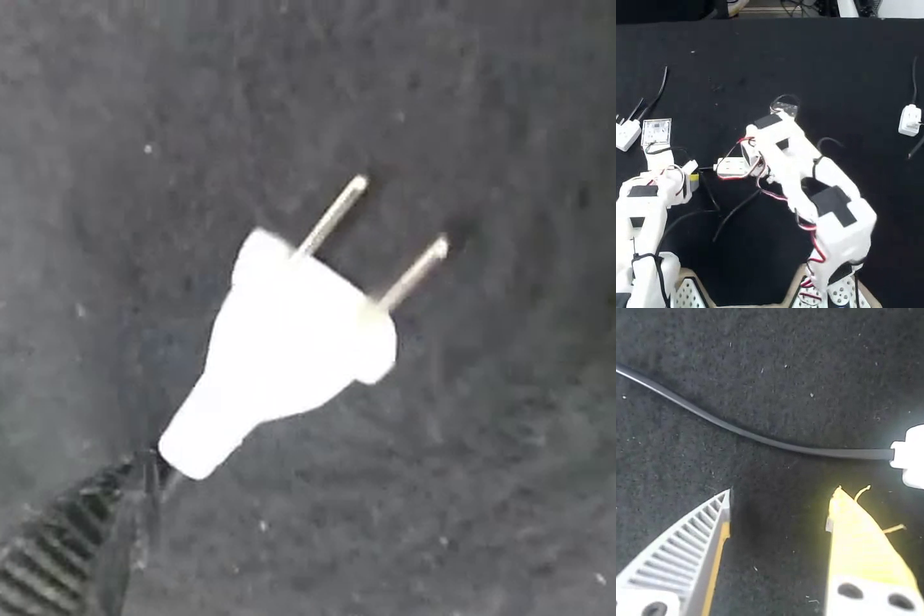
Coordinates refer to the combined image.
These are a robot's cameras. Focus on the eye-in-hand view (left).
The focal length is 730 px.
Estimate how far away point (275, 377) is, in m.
0.110
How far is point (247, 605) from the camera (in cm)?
14.1
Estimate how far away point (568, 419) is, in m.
0.117
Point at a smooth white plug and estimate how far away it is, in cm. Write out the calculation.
Location: (296, 345)
Edge pixels: (222, 301), (383, 377)
Span in the image = √((383 - 222)² + (377 - 301)²) = 178 px
Real span ≈ 2.8 cm
Distance from the camera = focal length · real span / span in the image = 730 · 2.8 / 178 = 11.5 cm
